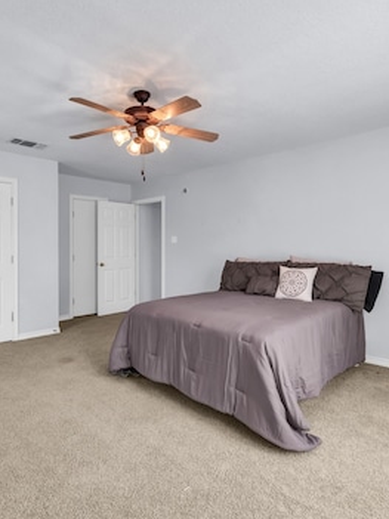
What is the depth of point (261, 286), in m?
3.768
